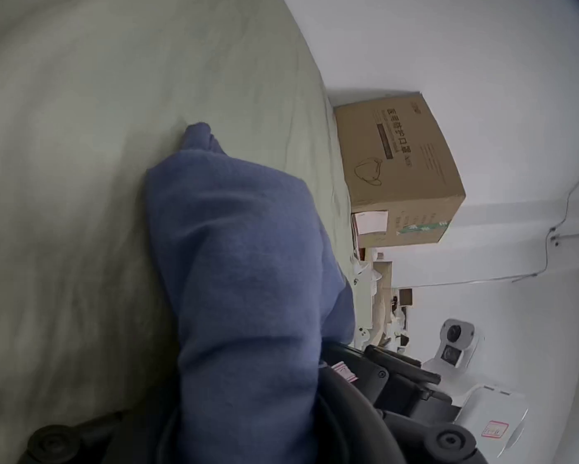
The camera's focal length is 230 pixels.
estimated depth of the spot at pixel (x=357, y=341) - 75.6 cm
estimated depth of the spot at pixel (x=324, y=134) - 50.7 cm
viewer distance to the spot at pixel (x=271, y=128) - 20.4 cm
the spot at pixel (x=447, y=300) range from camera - 298.1 cm
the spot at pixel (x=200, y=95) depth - 11.0 cm
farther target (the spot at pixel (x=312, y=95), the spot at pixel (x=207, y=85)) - the spot at pixel (x=312, y=95)
